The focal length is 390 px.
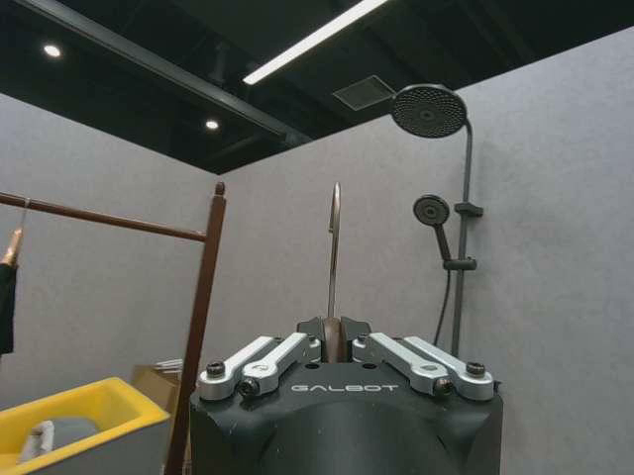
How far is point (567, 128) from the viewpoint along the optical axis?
1188 mm

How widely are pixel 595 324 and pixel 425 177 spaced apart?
0.766 meters

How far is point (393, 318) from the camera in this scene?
1502mm

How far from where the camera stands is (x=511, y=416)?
1.116 m

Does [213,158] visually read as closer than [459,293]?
No

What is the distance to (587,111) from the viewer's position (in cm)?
115.4

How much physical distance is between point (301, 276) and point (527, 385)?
112.1cm

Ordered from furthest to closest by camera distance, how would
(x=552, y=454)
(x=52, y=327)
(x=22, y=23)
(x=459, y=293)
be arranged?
(x=22, y=23)
(x=52, y=327)
(x=459, y=293)
(x=552, y=454)

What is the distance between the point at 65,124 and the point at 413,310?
88.19 inches

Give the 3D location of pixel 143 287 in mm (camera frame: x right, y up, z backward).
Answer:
(-1061, -301, -2419)

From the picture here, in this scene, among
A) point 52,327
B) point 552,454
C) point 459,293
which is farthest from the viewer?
point 52,327

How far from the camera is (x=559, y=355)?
1.066 meters

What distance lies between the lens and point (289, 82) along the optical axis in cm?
510.6

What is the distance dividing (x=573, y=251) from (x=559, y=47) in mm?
3381

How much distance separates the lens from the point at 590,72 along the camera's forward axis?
1175 mm

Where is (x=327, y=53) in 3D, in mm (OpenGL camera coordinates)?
(165, 2084, -4328)

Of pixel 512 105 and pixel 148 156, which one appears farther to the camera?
pixel 148 156

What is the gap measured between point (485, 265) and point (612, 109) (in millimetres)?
573

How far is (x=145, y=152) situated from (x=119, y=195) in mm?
313

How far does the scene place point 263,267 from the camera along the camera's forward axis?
2.245 meters

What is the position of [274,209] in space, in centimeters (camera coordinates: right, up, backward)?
(-22.3, 17.9, -229.9)

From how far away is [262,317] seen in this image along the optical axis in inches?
84.24

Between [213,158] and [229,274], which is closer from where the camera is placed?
[229,274]
